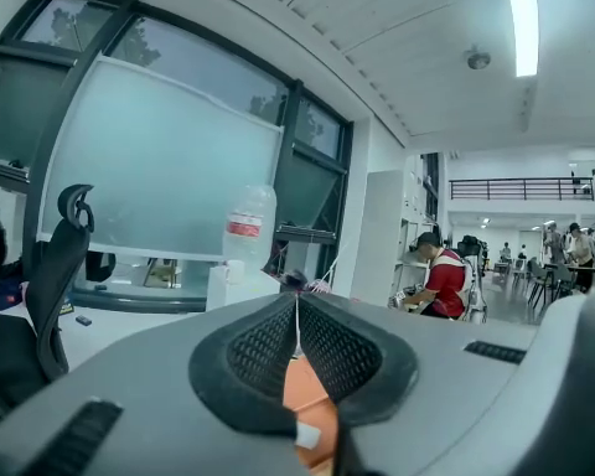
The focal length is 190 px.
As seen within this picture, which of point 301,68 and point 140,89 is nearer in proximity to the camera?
point 140,89

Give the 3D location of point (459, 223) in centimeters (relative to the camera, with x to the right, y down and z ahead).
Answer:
(676.4, -35.0, 649.0)

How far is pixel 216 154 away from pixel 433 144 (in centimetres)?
307.8

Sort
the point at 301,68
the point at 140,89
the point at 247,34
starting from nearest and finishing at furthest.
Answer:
the point at 140,89
the point at 247,34
the point at 301,68

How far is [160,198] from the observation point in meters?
1.041

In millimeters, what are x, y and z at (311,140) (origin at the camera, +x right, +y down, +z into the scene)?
(157, -1014, 1780)

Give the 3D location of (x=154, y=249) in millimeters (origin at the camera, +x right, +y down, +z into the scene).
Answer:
(-955, 110, 1079)

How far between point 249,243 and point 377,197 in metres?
1.456

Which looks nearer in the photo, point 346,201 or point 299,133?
point 299,133

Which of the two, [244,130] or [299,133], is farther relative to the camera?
[299,133]

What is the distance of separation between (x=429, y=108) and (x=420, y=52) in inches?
36.79

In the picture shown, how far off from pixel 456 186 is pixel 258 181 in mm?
8435

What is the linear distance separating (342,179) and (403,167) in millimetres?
1390

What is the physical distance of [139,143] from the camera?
864mm

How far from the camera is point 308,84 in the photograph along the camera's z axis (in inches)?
58.55

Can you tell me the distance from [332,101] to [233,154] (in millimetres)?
1298

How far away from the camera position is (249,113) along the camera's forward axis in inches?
51.35

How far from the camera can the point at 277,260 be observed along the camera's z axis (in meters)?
2.184

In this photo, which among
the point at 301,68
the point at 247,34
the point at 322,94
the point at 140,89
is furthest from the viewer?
the point at 322,94

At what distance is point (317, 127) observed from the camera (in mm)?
1804

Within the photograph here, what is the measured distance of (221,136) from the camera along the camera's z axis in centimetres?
120.5

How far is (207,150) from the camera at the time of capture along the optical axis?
1.167 meters

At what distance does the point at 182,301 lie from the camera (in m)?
1.283
